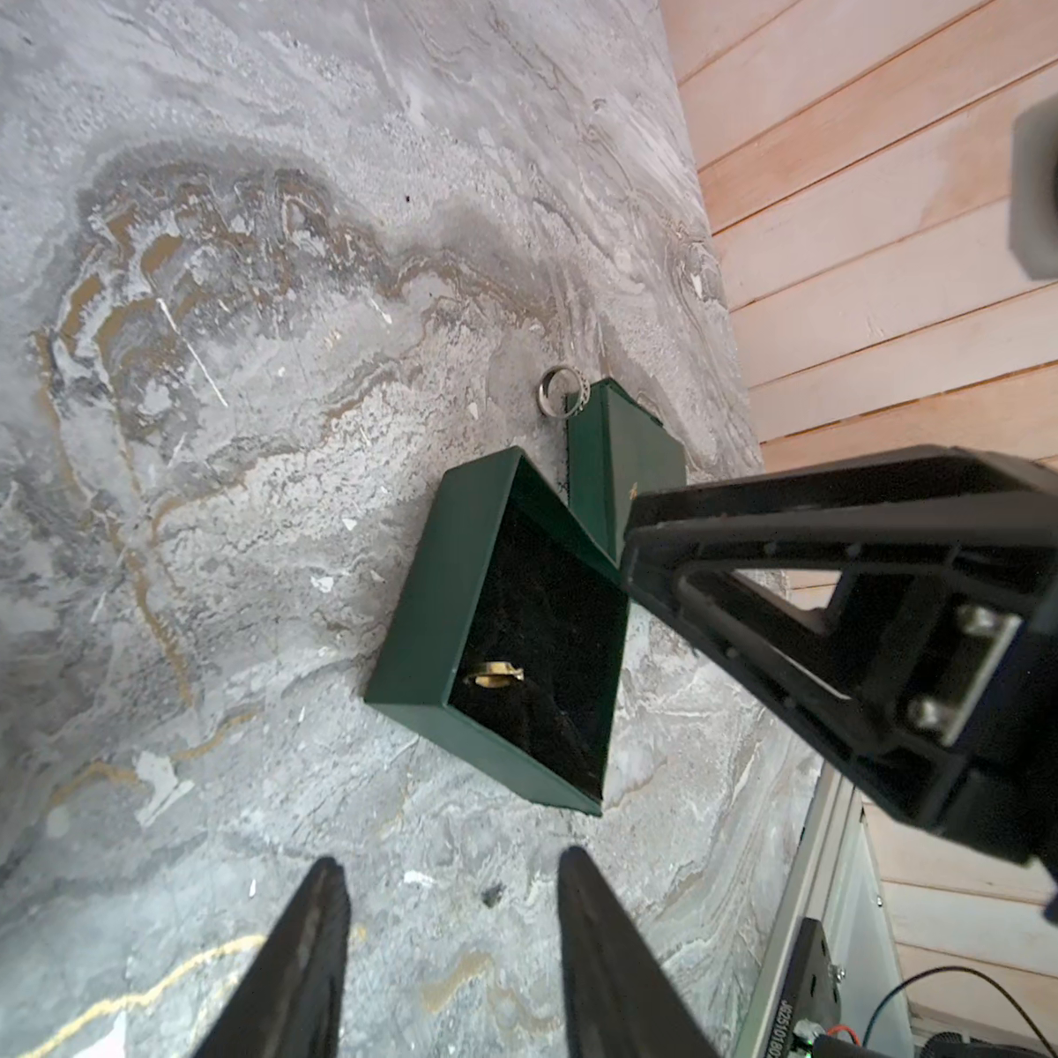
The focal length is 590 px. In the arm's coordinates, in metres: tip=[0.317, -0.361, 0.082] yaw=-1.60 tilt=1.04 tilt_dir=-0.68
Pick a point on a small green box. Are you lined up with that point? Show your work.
Small green box: pixel (465, 611)
Spot straight below the gripper: (249, 830)
Error right in the picture ≈ 0.041 m
Error up in the picture ≈ 0.050 m
Picture right, in the arm's axes = (cos(yaw), sin(yaw)) = (cos(-1.60), sin(-1.60)) = (-0.029, -1.000)
Picture up, in the arm's axes = (-sin(yaw), cos(yaw)) = (1.000, -0.029)
Move = error right × picture right + error up × picture up = 0.041 × (-0.029, -1.000) + 0.050 × (1.000, -0.029) = (0.049, -0.042) m
Goal = tip + move = (0.317, -0.361) + (0.049, -0.042) = (0.366, -0.403) m
Distance to move = √(0.049² + (-0.042)²) = 0.065 m
Lined up (within 0.02 m)? 0.065 ≥ 0.02, so no
